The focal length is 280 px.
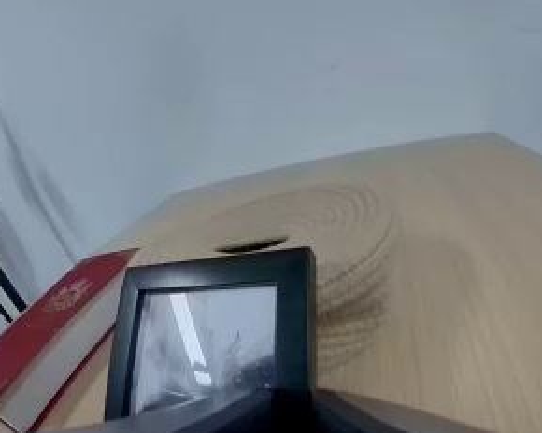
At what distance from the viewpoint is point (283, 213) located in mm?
230

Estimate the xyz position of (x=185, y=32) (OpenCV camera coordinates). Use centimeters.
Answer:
(-24.5, -52.8, 73.7)

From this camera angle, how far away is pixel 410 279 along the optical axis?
235mm

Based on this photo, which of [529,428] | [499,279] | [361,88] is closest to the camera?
[529,428]

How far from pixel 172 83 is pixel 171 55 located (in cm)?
8.3

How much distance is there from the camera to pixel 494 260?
0.216 metres

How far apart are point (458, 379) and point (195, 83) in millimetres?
892

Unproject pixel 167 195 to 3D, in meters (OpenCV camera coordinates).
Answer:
(-0.373, -0.081, 0.997)

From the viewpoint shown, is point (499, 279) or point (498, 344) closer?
point (498, 344)

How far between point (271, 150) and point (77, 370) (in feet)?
2.332

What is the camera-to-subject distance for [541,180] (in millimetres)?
322

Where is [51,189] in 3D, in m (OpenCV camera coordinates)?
(-1.032, -0.151, 1.166)

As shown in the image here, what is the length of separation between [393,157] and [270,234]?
0.500 meters

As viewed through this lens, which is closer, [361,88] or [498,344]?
[498,344]

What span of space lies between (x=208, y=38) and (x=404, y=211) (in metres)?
0.713

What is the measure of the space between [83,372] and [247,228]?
23.8cm

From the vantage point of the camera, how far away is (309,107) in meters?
0.744

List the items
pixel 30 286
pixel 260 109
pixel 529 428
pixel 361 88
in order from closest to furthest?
pixel 529 428, pixel 361 88, pixel 260 109, pixel 30 286

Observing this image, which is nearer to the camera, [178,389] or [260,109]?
[178,389]

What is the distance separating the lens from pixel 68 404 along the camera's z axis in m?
0.206

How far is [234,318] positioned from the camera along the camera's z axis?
12.1 cm

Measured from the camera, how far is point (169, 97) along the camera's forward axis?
83.6cm

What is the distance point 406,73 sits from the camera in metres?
0.635
